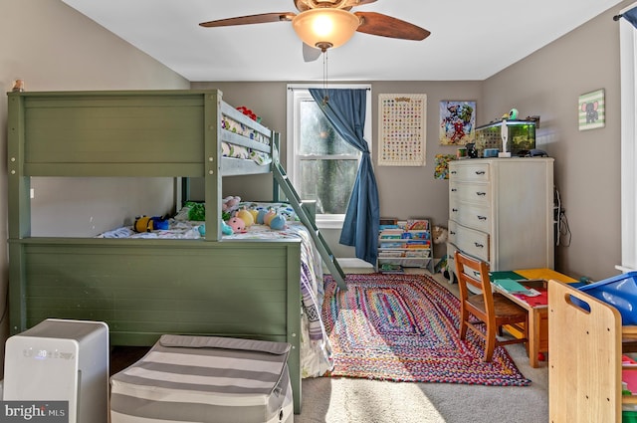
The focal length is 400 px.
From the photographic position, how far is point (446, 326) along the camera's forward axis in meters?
3.00

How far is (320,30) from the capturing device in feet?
5.84

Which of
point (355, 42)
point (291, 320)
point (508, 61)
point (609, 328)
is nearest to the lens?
point (609, 328)

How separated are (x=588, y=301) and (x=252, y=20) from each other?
186 cm

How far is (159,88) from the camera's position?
3811 millimetres

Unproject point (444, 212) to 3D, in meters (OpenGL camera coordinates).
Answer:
(1.49, -0.01, -4.77)

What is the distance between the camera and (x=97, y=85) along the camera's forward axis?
288 cm

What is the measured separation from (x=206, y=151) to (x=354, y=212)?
119 inches

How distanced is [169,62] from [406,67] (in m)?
2.34

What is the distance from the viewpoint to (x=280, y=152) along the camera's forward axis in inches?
186

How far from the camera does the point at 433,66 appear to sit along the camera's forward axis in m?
4.04

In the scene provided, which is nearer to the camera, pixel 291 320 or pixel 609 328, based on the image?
pixel 609 328

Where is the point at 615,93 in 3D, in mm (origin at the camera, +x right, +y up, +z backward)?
(1927, 768, -2609)

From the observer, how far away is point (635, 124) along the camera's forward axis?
96.2 inches

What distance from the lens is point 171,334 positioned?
74.0 inches

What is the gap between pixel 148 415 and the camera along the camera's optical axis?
137 cm

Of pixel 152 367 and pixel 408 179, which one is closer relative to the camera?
pixel 152 367

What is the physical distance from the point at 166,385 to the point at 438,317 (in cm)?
232

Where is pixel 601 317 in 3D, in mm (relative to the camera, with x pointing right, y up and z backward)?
(913, -344, -1298)

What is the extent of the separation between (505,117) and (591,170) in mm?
850

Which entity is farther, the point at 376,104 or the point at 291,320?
the point at 376,104

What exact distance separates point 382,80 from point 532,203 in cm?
226

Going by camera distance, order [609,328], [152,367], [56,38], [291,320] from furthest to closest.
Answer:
[56,38] → [291,320] → [152,367] → [609,328]
